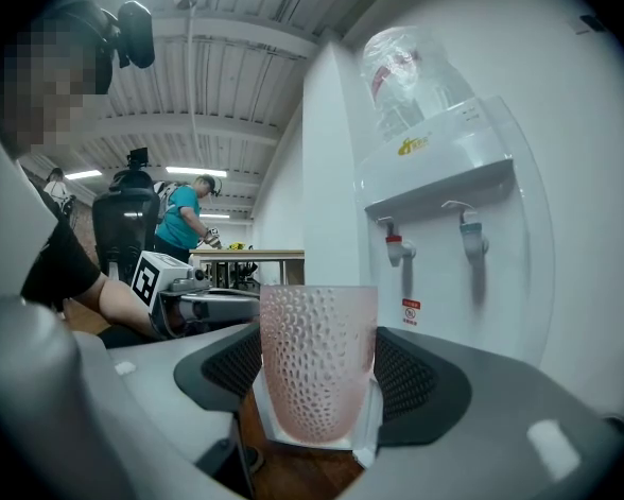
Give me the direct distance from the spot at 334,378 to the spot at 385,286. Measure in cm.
Around 26.1 cm.
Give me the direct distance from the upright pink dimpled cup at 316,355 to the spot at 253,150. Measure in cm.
Around 355.1 cm.
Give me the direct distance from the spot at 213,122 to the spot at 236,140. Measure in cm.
Around 62.1 cm.
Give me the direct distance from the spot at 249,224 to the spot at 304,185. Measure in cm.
Around 430.2 cm.
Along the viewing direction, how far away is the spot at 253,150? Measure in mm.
Around 2756 mm.
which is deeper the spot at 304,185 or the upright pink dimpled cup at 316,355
The spot at 304,185.
